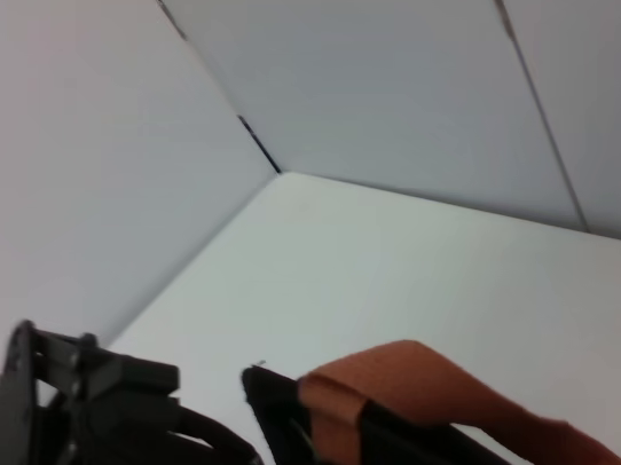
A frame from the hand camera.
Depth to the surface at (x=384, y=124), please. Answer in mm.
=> 591
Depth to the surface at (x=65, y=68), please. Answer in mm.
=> 668
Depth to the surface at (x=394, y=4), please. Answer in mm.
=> 467
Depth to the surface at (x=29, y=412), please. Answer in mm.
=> 225
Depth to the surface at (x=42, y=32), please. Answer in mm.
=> 650
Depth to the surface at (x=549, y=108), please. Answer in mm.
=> 448
